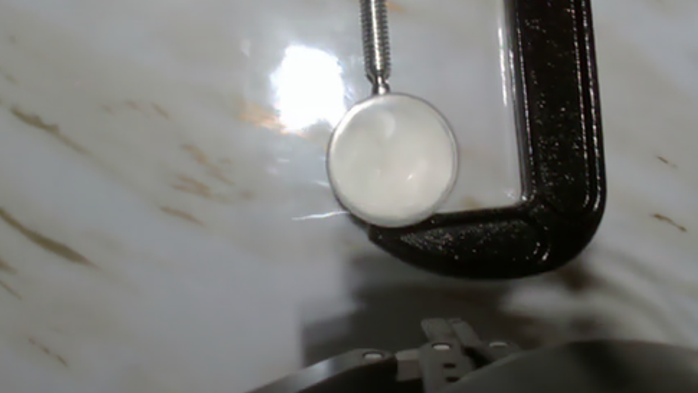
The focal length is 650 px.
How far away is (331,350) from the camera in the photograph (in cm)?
39.9

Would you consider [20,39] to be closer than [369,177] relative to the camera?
No

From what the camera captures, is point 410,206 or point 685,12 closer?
point 410,206

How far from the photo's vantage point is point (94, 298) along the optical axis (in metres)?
0.40

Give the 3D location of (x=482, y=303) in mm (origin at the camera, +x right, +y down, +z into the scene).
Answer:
(81, 65, 399)

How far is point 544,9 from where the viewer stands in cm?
37.8

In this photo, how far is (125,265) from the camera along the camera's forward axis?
39.5cm

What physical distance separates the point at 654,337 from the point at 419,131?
21.0 cm

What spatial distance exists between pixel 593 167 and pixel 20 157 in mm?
340

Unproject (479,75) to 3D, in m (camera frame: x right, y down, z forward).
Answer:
(0.079, -0.073, 0.393)

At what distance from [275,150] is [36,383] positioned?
20.3cm

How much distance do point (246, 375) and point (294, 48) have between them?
0.20m

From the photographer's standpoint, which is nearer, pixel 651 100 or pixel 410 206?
pixel 410 206

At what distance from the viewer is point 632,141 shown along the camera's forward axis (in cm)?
39.6

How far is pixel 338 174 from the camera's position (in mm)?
330

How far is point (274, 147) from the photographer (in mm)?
393

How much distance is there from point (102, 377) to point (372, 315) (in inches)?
6.61

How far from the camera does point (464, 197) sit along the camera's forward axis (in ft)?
1.30

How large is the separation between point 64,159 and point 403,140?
213mm

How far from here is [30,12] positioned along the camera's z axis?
15.30 inches

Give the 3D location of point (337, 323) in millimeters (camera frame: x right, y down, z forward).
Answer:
(-7, 77, 398)
